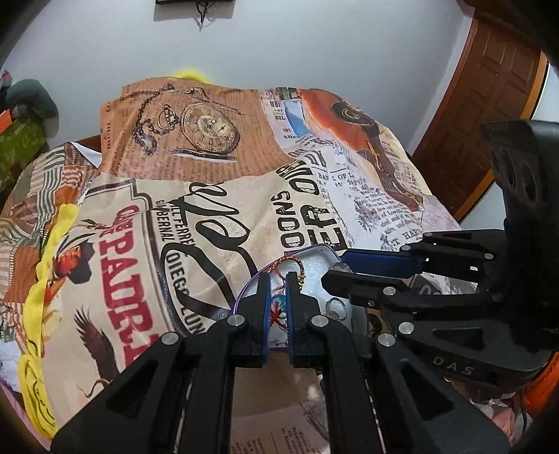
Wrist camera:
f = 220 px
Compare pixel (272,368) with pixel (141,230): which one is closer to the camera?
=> Pixel (272,368).
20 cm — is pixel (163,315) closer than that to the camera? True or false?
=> True.
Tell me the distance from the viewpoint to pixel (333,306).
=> Around 15.6 cm.
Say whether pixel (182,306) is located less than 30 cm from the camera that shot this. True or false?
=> True.
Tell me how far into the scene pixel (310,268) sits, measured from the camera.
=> Around 17.2 cm.
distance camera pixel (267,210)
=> Around 22.1 cm.
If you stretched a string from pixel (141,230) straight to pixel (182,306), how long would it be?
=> Around 8.2 cm.
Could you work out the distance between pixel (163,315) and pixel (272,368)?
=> Around 9.3 cm.
